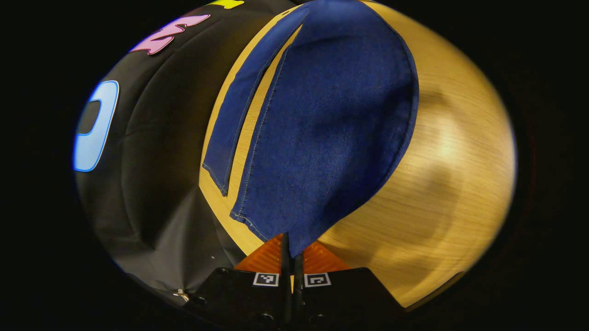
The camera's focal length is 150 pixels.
**Is point x=265, y=158 less than 36 centimetres from the camera?**
yes

**Let me know the depth of point x=337, y=203. Answer in cm. Tell me briefly.**
The depth is 10.2 centimetres.

**What's the camera depth reading for point x=301, y=152? Answer in cm. Tell me briefly.**
Maybe 12.4 centimetres.

**From this vantage point, how far off is point x=264, y=162? Answer in cm. Tell me briefly.**
About 15.6 centimetres.

**What distance separates point x=303, y=118 from the camera? Answer in cm. Tell me briefly.**
12.3 centimetres, roughly.

